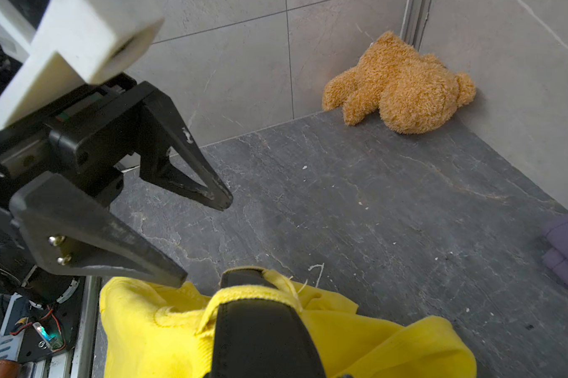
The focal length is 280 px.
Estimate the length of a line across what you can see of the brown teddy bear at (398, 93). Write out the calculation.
Physical span ≈ 21.4 cm
Endpoints: (352, 67), (445, 121)
Span in pixels = √((445 − 352)² + (121 − 67)²) = 108 px
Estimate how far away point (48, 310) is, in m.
0.401
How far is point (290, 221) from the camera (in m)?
0.462
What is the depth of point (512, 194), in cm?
44.2
